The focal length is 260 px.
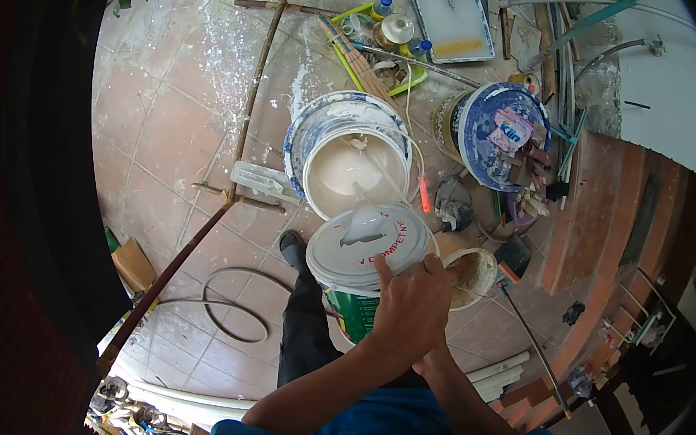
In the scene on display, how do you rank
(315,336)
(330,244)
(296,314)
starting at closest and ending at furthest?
1. (330,244)
2. (315,336)
3. (296,314)

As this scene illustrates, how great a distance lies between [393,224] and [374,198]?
0.23 meters

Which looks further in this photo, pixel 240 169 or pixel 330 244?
pixel 240 169

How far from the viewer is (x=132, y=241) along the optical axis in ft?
3.37

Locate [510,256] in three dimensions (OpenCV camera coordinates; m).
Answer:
(0.834, 0.204, 1.158)

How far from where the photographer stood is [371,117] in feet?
1.89

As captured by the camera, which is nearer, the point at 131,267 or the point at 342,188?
the point at 342,188

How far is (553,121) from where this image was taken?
92.0cm

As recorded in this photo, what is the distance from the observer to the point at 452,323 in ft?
4.54

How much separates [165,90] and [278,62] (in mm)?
499

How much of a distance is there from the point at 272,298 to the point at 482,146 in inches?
43.72

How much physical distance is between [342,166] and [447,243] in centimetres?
59.1

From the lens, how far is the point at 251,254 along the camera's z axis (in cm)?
111.2

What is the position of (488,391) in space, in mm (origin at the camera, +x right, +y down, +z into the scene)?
(1352, 1645, 1836)

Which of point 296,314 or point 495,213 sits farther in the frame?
point 495,213

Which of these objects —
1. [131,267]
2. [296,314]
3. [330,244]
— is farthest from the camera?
[131,267]

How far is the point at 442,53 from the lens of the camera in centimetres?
74.9

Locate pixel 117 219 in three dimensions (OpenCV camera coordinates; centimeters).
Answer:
(-121.1, 1.7, 99.1)

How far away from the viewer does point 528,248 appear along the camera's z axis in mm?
1166

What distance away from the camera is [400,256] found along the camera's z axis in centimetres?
33.0

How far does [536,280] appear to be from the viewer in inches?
51.25

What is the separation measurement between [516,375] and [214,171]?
2582 millimetres

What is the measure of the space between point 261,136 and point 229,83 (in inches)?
9.78
